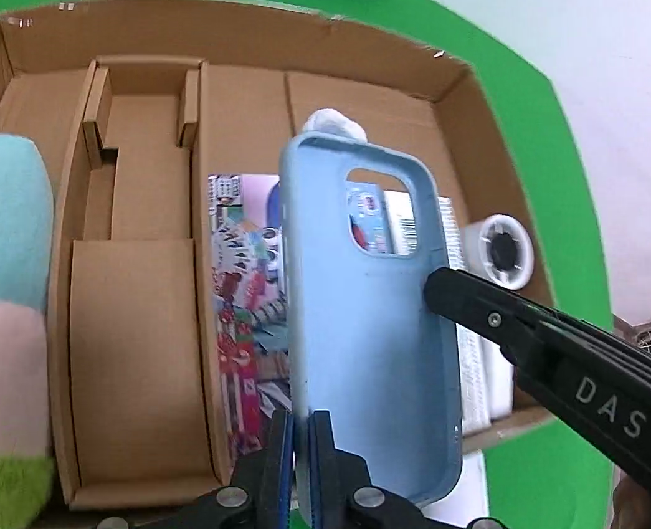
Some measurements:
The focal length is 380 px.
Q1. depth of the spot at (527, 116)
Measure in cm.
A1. It's about 54.5cm away.

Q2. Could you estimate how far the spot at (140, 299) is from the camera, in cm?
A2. Roughly 18.9cm from the viewpoint.

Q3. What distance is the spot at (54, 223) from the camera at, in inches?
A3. It's 6.4in away.

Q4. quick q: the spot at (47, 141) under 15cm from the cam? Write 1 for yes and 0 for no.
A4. 0

